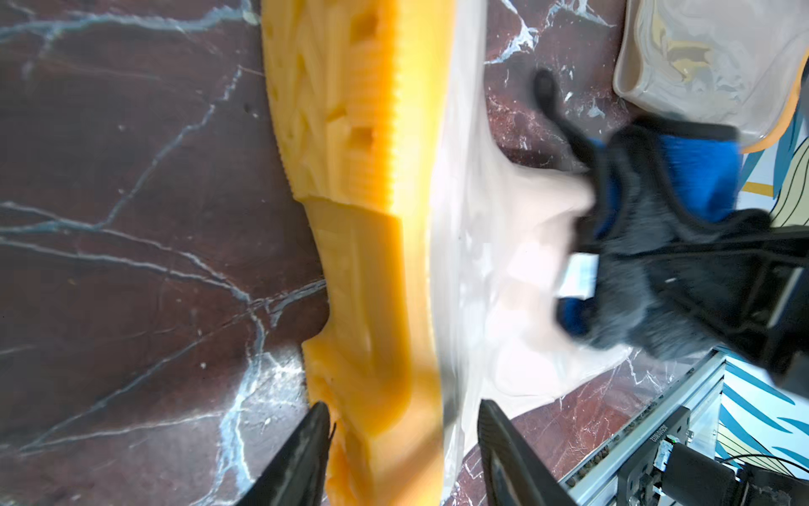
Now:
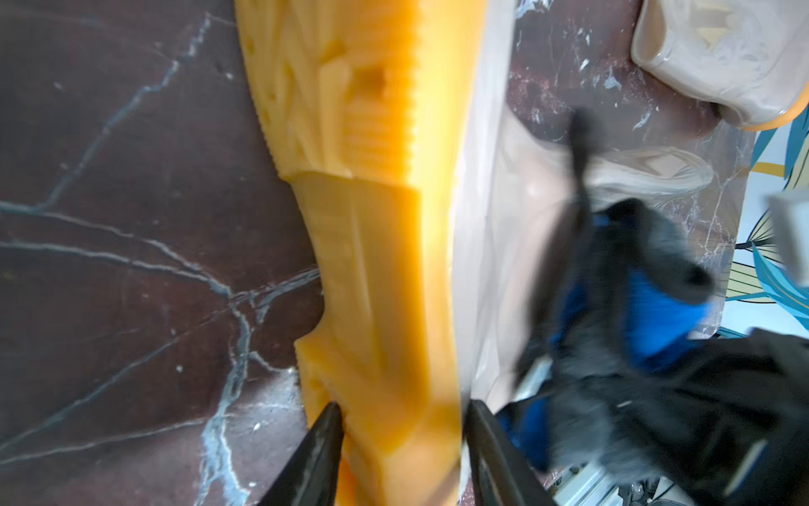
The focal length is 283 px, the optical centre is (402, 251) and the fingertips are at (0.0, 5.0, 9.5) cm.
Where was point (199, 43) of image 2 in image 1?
[232, 89]
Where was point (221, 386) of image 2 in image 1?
[237, 382]
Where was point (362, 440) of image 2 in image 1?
[356, 426]
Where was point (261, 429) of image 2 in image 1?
[271, 424]
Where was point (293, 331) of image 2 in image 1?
[302, 334]
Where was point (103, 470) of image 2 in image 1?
[135, 454]
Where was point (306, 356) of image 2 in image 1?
[312, 356]
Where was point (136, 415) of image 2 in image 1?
[165, 405]
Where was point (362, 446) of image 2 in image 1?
[355, 431]
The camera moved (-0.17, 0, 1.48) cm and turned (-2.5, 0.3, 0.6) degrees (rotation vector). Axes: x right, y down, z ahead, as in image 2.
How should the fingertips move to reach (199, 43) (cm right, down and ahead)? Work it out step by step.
In image 1: (232, 89)
Lens distortion: small
With the camera's turn undone = (232, 89) rotated by (2.5, -0.3, -0.6) degrees = (224, 73)
Disparity in y = 73 − 43 = 30 px
Pixels from centre = 73 − 251 = -178 px
Depth = (focal length × move down − pixels from centre × move ahead) / disparity = (283 × 0 − (-178) × 1.48) / 30 = (0 − (-263.44)) / 30 = 263.44 / 30 = 8.8 cm
Right of the camera ≈ -6.3 cm
Down from the camera ≈ -6.1 cm
Offset = (right, down, depth) − fingertips = (-6.3, -6.1, 8.8) − (0.0, 5.0, 9.5) = (-6.3, -11.1, -0.7) cm
Would the fingertips close on that exact spot? no
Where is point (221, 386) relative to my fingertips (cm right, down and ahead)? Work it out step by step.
In image 1: (237, 382)
Lens distortion: small
With the camera's turn undone = (237, 382) rotated by (2.5, -0.3, -0.6) degrees = (239, 369)
Disparity in x = 239 − 221 = 18 px
Pixels from centre = 239 − 402 = -163 px
Depth = (focal length × move right − pixels from centre × move ahead) / disparity = (283 × (-0.17) − (-163) × 1.48) / 18 = (-48.11 − (-241.24)) / 18 = 193.13 / 18 = 10.7 cm
Right of the camera ≈ -6.9 cm
Down from the camera ≈ 4.8 cm
Offset = (right, down, depth) − fingertips = (-6.9, 4.8, 10.7) − (0.0, 5.0, 9.5) = (-6.9, -0.2, 1.2) cm
Would the fingertips close on that exact spot? no
